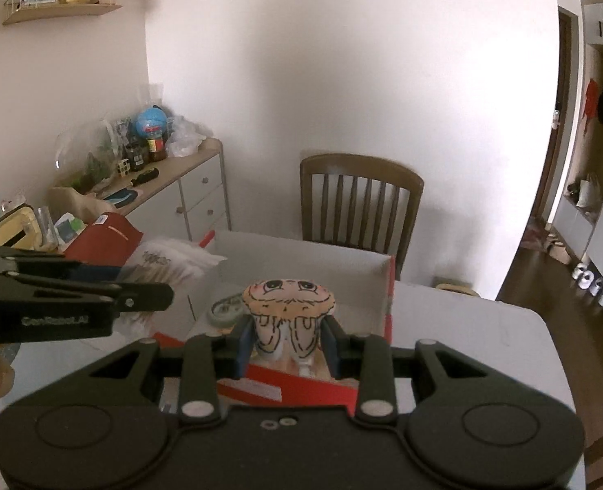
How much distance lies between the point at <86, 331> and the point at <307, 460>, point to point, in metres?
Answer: ~0.124 metres
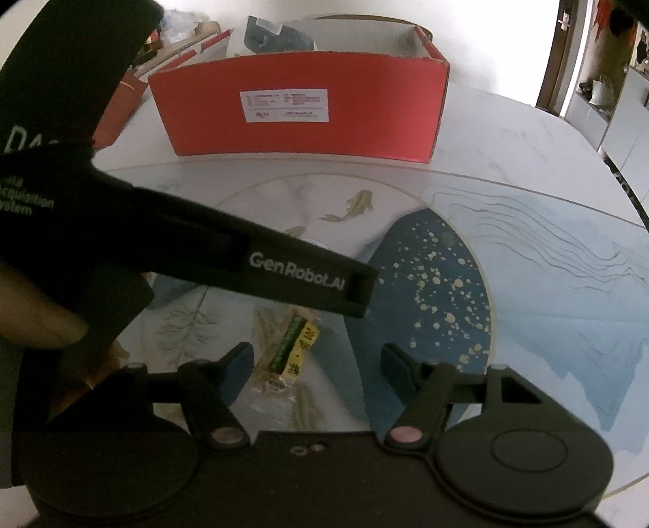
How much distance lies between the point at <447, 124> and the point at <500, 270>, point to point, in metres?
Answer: ~0.222 metres
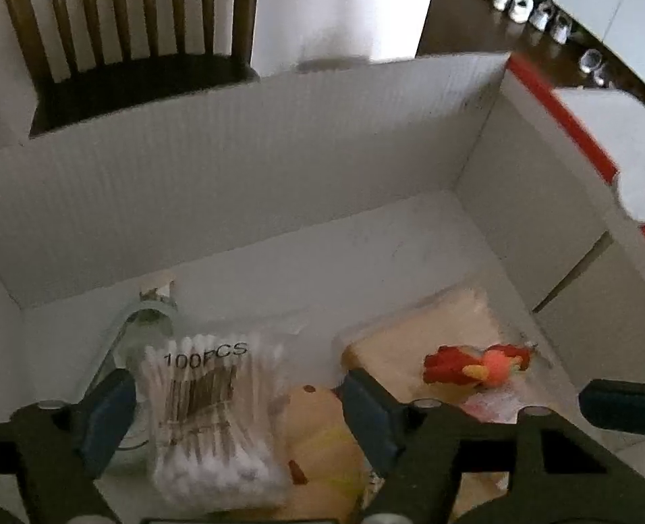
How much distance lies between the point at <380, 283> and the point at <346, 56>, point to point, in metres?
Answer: ~1.048 metres
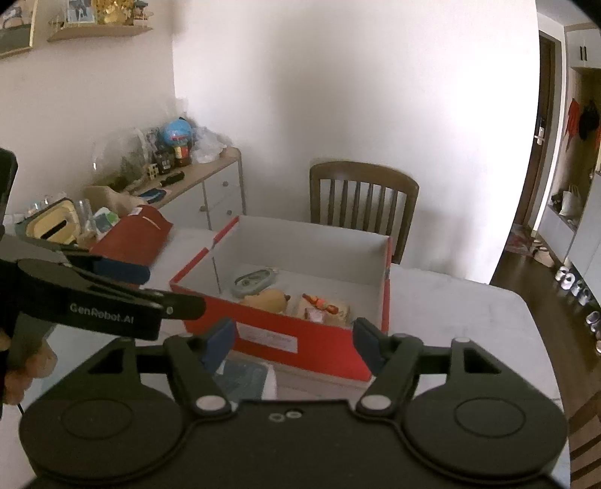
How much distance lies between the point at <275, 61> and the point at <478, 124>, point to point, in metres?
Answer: ~0.856 metres
